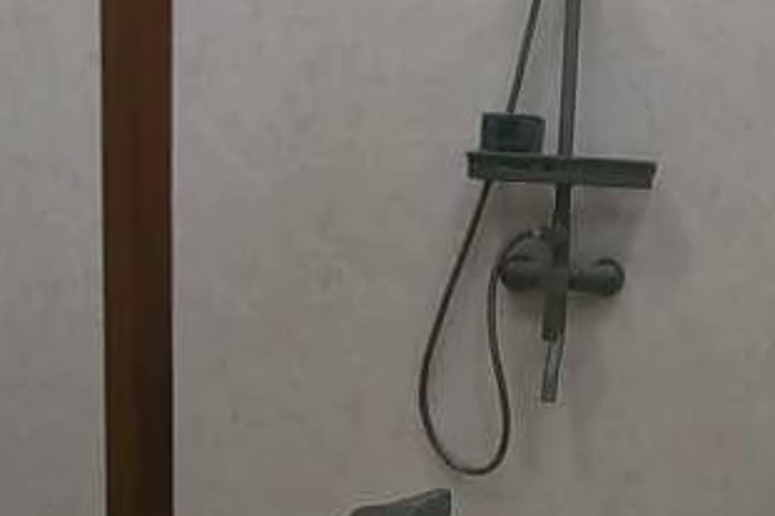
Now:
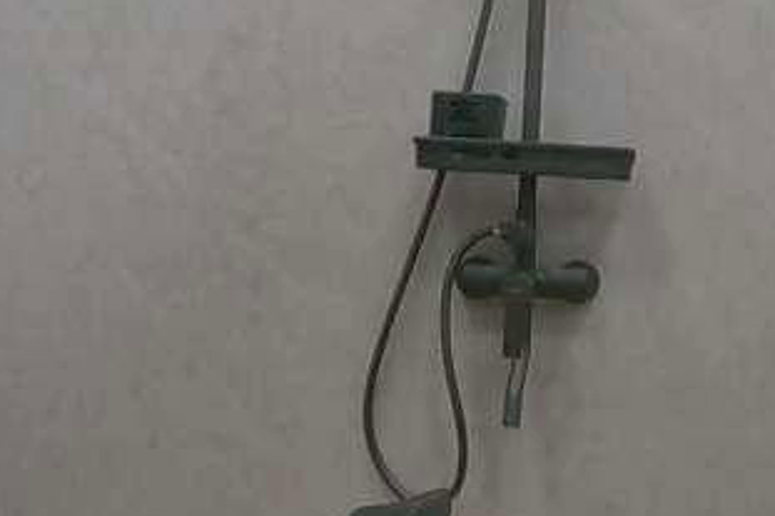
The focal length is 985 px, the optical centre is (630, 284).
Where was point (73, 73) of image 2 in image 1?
hidden
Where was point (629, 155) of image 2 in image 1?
[650, 167]
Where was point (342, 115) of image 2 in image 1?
[402, 133]
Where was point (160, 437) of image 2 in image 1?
[242, 412]
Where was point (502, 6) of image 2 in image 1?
[540, 37]
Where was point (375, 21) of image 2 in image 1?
[430, 51]
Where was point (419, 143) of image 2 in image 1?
[471, 157]
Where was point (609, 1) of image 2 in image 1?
[633, 33]
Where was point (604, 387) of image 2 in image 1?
[629, 369]
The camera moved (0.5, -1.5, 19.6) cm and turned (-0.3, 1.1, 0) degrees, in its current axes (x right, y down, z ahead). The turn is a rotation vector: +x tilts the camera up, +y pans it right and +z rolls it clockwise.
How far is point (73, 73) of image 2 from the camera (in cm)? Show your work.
Same point in image 1: hidden, so can't triangulate
Depth ≈ 131.8 cm
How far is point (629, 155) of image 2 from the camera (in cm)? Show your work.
Same point in image 1: (650, 167)
Lens distortion: small
Without the rotation = (650, 167) rotated by (0.3, -1.1, 0) degrees = (631, 162)
Shift in y = 162 - 155 = 7 px, too small to triangulate
Depth ≈ 123.6 cm
